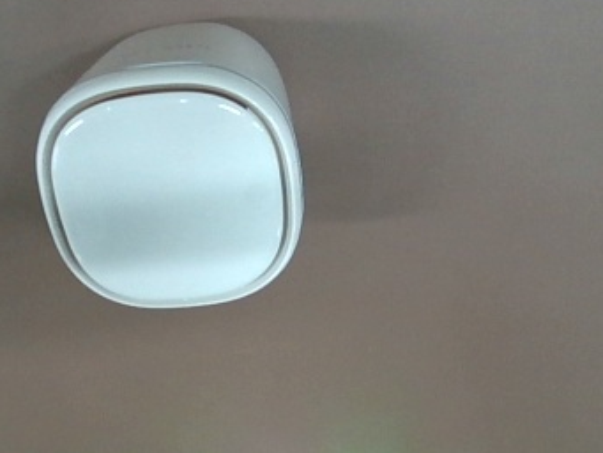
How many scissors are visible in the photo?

None

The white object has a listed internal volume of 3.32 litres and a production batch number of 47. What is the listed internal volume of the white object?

The listed internal volume of the white object is 3.32 litres.

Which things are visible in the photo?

A white container-like object and a plain brownish-grey surface

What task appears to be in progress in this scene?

No task is clearly in progress, as nothing is seen being handled.

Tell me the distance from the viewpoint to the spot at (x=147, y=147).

0.325 meters.

